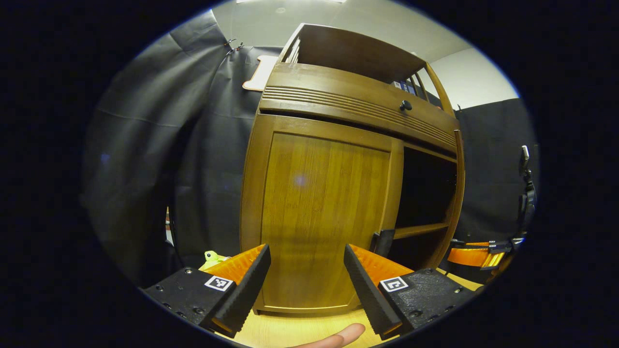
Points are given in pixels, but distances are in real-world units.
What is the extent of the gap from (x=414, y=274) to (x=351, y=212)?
173mm

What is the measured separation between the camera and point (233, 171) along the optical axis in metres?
0.588

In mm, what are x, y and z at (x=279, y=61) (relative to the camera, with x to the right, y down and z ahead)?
(-62, -280, 235)

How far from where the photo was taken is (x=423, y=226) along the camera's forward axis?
0.303 m

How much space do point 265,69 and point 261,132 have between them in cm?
67.0

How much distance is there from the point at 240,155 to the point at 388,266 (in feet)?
2.080

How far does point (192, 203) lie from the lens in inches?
18.98

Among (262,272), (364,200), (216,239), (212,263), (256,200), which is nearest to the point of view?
(262,272)

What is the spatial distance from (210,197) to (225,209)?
0.089 meters

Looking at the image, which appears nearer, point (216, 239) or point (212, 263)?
point (212, 263)

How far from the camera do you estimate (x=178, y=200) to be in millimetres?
424

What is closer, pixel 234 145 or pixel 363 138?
pixel 363 138

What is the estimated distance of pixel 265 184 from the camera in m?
0.214

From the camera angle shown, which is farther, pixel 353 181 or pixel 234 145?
pixel 234 145

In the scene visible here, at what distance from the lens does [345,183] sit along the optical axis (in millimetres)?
234

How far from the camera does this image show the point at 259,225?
20.9 cm

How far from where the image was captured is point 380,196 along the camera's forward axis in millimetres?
242

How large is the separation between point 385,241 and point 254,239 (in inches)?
8.05

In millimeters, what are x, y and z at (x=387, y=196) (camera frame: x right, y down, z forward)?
(135, 39, 241)

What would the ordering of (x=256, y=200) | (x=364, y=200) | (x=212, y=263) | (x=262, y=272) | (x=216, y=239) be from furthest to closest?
(x=216, y=239) → (x=212, y=263) → (x=364, y=200) → (x=256, y=200) → (x=262, y=272)

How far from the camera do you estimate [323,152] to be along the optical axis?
0.753ft

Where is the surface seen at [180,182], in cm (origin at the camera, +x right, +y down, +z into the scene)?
(-48.0, 2.4, 43.2)

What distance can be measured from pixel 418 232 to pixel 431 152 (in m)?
0.211
